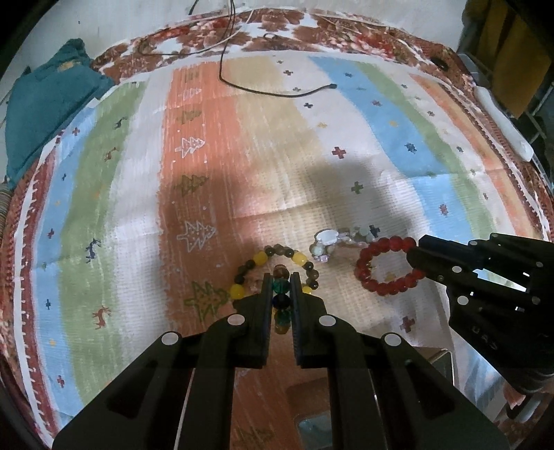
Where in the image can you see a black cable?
[276, 94]

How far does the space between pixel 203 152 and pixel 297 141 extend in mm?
124

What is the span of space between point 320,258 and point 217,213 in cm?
11.6

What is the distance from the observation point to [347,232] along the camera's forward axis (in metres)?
0.221

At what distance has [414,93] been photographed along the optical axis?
1.268 ft

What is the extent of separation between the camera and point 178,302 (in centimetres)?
17.5

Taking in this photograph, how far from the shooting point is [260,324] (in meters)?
0.075

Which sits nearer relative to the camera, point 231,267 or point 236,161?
point 231,267

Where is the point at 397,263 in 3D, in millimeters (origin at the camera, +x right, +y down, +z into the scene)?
(131, 40, 211)

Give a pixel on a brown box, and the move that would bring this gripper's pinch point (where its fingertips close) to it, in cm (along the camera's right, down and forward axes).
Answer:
(312, 408), offset (3.0, 13.5, 1.5)

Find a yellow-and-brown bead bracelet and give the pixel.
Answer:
(274, 263)

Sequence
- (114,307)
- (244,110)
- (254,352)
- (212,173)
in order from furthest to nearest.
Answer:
(244,110), (212,173), (114,307), (254,352)

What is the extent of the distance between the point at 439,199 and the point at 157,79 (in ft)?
1.883

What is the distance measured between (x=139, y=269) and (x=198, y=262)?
68 mm

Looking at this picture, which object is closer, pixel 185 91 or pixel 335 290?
pixel 335 290

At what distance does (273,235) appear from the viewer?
0.214 m

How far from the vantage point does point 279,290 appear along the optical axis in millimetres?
110

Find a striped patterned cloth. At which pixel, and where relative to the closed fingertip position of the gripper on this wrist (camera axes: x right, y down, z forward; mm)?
[242, 156], offset (-46, -123, 118)

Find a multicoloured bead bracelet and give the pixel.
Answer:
[281, 298]

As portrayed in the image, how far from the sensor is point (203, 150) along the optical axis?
248 mm

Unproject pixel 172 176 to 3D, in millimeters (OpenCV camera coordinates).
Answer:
(-130, -63, 229)

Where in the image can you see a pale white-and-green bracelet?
(341,238)

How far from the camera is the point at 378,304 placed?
0.634 ft
